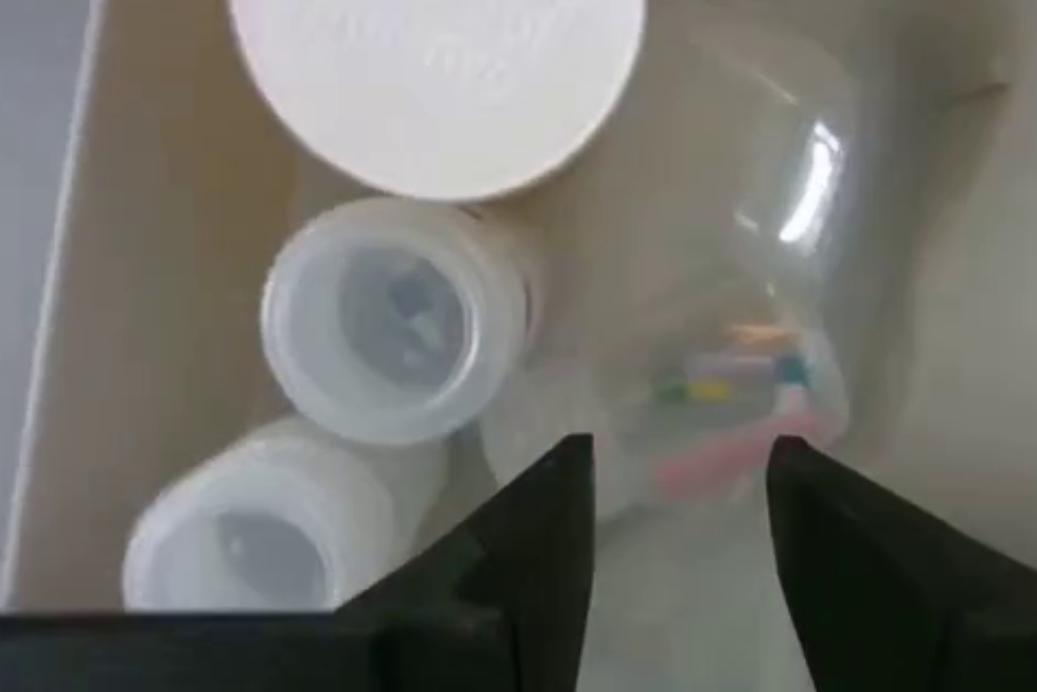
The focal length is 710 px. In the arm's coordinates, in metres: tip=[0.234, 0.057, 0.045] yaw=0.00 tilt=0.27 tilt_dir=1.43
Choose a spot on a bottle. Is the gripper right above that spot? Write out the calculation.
Bottle: at (712, 359)
Going straight down, the gripper lands at: (657, 409)
Gap right in the picture ≈ 0.012 m
Gap up in the picture ≈ 0.012 m
Picture right, in the arm's axes = (cos(yaw), sin(yaw)) = (cos(0.00), sin(0.00)) = (1.000, 0.000)
Picture up, in the arm's axes = (-sin(yaw), cos(yaw)) = (0.000, 1.000)
Move = gap right × picture right + gap up × picture up = 0.012 × (1.000, 0.000) + 0.012 × (0.000, 1.000) = (0.012, 0.012) m
New position = tip + move = (0.234, 0.057) + (0.012, 0.012) = (0.246, 0.069) m
Length of the move = √(0.012² + 0.012²) = 0.017 m
Lined up (within 0.02 m)? 0.017 < 0.02, so yes
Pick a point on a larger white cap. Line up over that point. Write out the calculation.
Larger white cap: at (435, 53)
Going straight down, the gripper lands at: (657, 409)
Gap right in the picture ≈ -0.033 m
Gap up in the picture ≈ 0.056 m
Picture right, in the arm's axes = (cos(yaw), sin(yaw)) = (cos(0.00), sin(0.00)) = (1.000, 0.000)
Picture up, in the arm's axes = (-sin(yaw), cos(yaw)) = (0.000, 1.000)
Move = gap right × picture right + gap up × picture up = -0.033 × (1.000, 0.000) + 0.056 × (0.000, 1.000) = (-0.033, 0.056) m
New position = tip + move = (0.234, 0.057) + (-0.033, 0.056) = (0.201, 0.113) m
Length of the move = √((-0.033)² + 0.056²) = 0.065 m
Already lined up (within 0.02 m)? 0.065 ≥ 0.02, so no
